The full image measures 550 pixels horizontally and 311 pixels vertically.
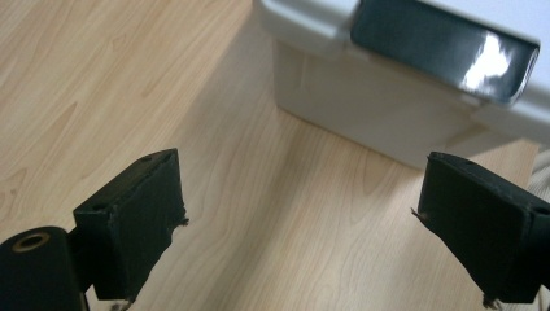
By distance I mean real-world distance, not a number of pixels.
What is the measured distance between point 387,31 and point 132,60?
0.255m

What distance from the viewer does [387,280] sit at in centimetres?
22.4

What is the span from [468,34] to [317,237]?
17.5 centimetres

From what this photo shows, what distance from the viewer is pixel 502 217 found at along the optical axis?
6.6 cm

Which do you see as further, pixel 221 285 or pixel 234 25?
pixel 234 25

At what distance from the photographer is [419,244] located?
23.1cm

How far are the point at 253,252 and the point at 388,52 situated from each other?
18.1cm

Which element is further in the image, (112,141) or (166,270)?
(112,141)

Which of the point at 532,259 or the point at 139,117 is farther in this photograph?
the point at 139,117

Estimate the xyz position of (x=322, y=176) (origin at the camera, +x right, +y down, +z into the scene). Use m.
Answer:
(0.041, 0.018, 0.248)

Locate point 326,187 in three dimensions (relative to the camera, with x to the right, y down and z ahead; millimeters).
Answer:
(44, 27, 245)

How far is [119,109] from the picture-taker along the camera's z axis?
0.869 ft

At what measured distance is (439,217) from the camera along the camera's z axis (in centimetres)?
8.8

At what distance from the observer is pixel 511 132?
5.28 inches

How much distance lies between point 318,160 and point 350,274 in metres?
0.098

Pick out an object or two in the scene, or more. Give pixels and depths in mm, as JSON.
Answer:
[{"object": "glossy black latch", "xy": [448, 44], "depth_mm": 107}]

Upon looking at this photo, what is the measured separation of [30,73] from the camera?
0.276 meters

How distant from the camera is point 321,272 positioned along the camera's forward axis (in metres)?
0.226
